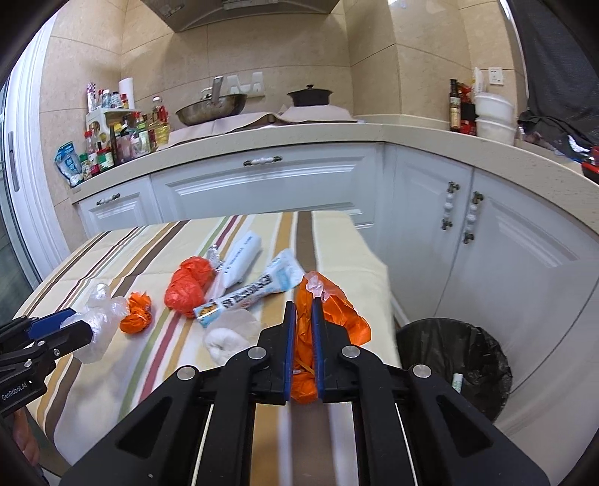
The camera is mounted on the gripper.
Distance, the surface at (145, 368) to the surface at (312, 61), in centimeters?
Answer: About 139.2 centimetres, straight-line.
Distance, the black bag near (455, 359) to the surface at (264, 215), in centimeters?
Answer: About 51.0 centimetres, straight-line.
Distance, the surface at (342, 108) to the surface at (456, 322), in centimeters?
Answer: About 83.4 centimetres, straight-line.
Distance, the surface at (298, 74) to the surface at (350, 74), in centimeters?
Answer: About 29.8 centimetres, straight-line.
